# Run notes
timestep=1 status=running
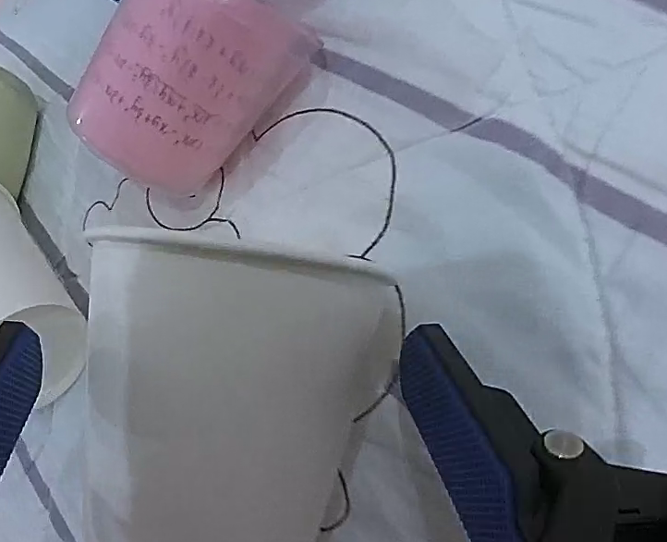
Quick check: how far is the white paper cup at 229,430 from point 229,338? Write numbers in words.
Two centimetres
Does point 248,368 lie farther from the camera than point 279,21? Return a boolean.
False
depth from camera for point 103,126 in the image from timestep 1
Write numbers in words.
Sixteen centimetres
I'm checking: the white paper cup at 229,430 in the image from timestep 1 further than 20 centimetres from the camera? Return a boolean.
False
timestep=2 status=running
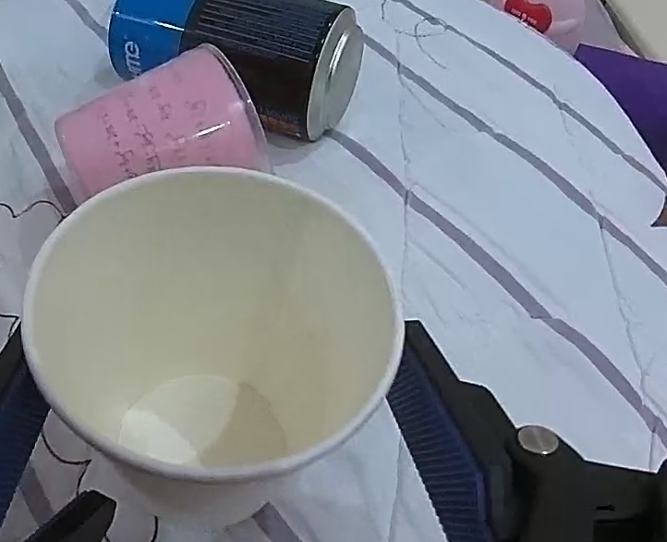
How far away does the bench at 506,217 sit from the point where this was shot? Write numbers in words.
Twenty-five centimetres
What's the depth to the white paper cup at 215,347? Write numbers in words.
Fifteen centimetres
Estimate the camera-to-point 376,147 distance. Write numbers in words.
Twenty-seven centimetres
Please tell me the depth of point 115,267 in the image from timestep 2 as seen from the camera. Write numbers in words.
Twelve centimetres
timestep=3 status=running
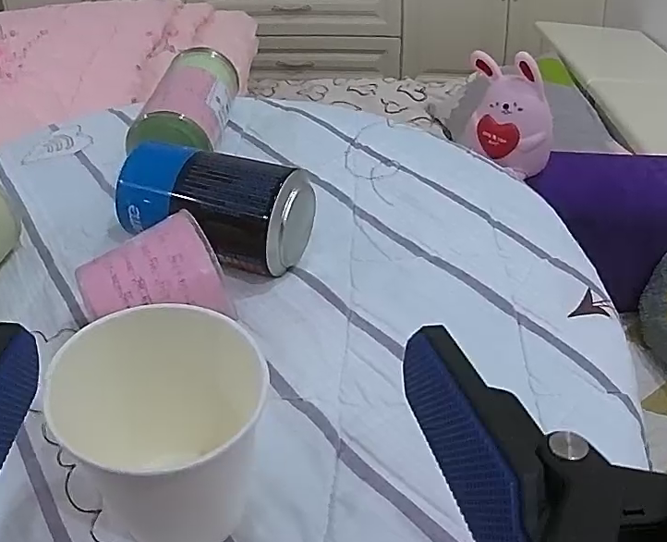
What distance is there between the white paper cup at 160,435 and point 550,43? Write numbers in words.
One hundred fifty-five centimetres
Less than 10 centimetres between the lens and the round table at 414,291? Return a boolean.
False
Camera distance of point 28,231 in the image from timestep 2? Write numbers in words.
Twenty-one centimetres
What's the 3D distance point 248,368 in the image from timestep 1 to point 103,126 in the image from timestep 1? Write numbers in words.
Nine centimetres
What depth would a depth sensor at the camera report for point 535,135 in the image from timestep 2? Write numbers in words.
Twenty-eight centimetres
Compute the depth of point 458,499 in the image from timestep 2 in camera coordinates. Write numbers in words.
Eight centimetres
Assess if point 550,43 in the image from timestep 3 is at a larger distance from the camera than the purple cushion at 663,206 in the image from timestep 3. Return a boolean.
True
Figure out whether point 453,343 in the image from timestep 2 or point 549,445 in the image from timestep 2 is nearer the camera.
Point 549,445 in the image from timestep 2
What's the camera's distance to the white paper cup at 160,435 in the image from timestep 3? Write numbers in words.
Twenty centimetres
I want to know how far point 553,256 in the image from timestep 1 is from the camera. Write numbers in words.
Thirteen centimetres
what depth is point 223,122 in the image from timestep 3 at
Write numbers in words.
Forty-two centimetres
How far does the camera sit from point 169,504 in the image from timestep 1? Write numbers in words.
Eleven centimetres
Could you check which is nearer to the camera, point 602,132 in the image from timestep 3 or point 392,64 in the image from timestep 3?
Point 602,132 in the image from timestep 3
